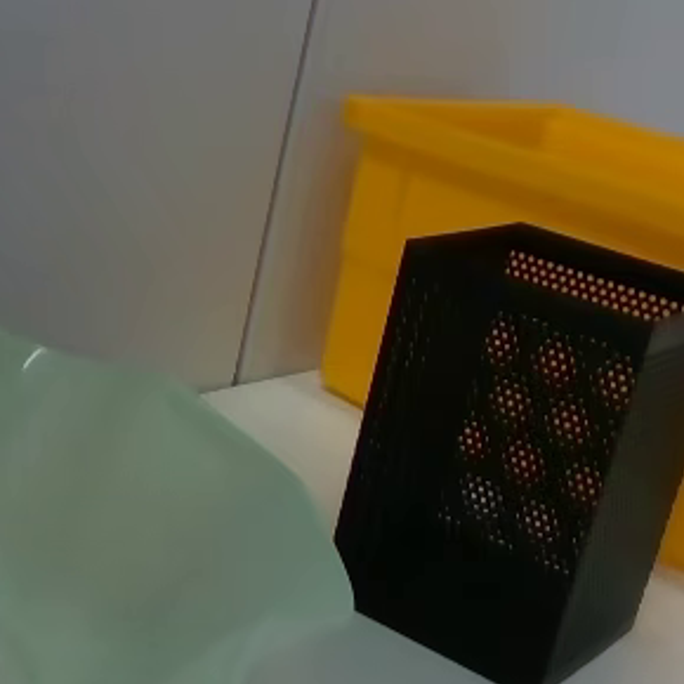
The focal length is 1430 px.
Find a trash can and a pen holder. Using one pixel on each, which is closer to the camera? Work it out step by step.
Trash can: pixel (623, 225), depth ≈ 47.7 cm
Pen holder: pixel (534, 458), depth ≈ 38.0 cm
Comparison: 38.0 < 47.7
Closer to the camera: pen holder
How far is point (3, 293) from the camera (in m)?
0.473
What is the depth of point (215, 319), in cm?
56.3
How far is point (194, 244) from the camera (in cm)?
53.6
